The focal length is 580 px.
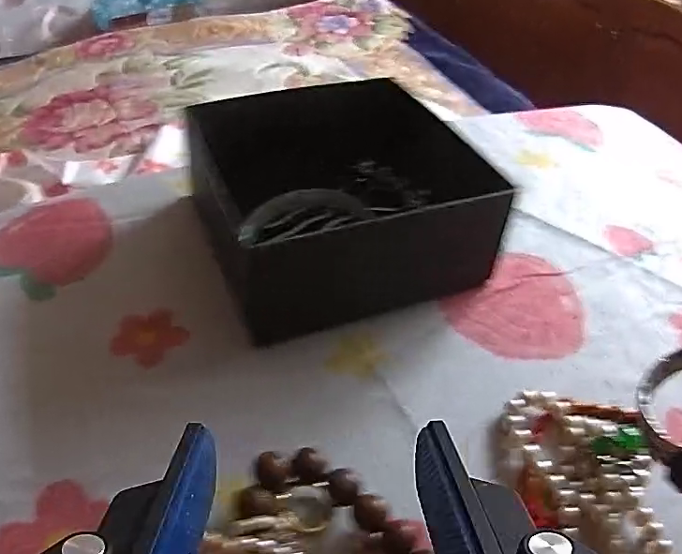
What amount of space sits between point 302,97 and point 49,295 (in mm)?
172

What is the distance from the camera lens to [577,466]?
20.1 cm

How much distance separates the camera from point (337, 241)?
0.725ft

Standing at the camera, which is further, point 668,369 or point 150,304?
point 150,304

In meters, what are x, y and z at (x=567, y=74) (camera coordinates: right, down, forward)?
(0.655, -0.585, 1.504)

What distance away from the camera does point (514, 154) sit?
1.261 feet

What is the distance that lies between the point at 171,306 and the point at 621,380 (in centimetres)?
21.3

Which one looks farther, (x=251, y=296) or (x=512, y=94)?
(x=512, y=94)

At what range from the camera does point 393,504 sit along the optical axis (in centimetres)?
19.6

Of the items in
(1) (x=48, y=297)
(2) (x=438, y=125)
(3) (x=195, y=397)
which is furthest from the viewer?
(2) (x=438, y=125)

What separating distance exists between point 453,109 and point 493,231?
861mm

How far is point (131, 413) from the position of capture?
216 millimetres

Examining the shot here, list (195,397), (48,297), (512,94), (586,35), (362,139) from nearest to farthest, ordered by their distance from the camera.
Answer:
1. (195,397)
2. (48,297)
3. (362,139)
4. (512,94)
5. (586,35)

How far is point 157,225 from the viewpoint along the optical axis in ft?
0.996

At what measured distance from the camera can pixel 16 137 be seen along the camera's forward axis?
91.6 centimetres

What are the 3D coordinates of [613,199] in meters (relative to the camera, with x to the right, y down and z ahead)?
(0.182, -0.053, 0.354)

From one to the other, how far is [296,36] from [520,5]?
2.520 ft

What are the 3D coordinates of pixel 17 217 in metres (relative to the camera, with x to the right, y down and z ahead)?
(-0.192, -0.036, 0.304)

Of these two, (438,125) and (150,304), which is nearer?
(150,304)

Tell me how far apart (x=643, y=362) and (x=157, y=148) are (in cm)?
77.1

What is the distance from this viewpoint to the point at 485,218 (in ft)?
0.817

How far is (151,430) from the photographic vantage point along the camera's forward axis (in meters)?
0.211

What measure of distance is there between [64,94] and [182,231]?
96.2 centimetres
